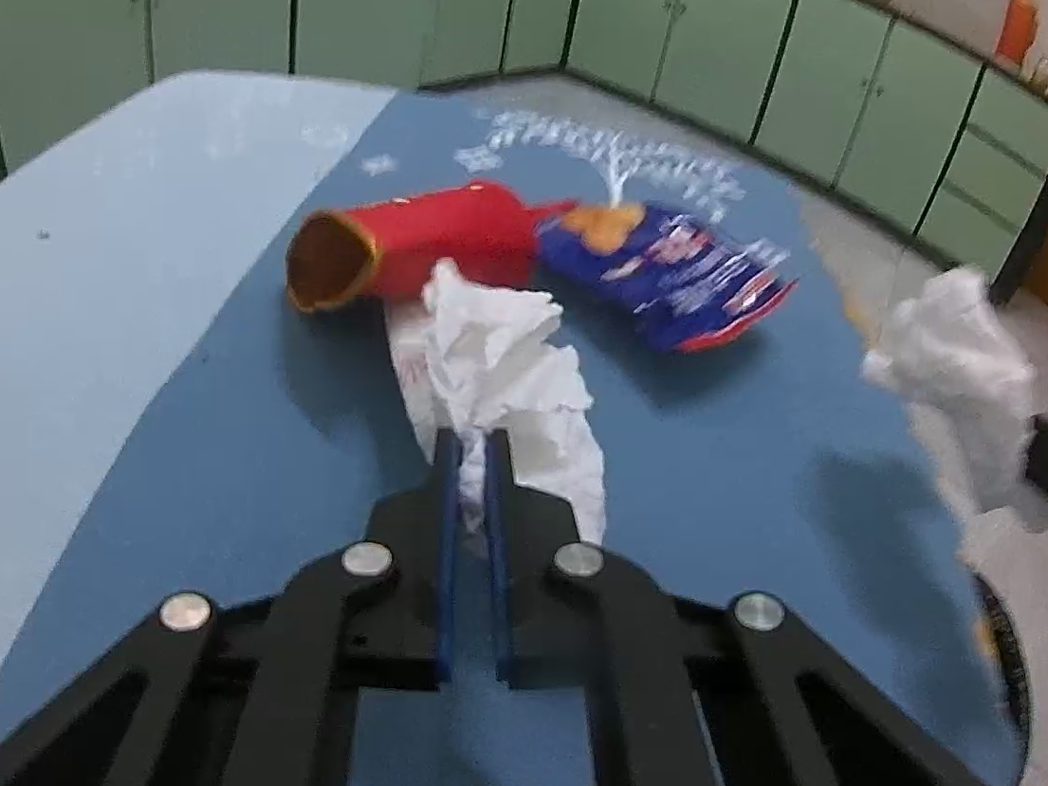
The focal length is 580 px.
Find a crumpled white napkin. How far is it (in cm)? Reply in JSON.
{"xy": [505, 378], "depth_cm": 12.7}
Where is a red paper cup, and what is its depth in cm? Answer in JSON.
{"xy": [411, 250], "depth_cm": 17.7}
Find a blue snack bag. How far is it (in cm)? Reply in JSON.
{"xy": [667, 274], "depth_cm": 24.5}
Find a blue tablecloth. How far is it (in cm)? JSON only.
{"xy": [240, 445], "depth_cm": 17.4}
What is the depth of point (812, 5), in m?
1.630
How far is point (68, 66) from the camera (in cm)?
107.4
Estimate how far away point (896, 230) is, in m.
1.733
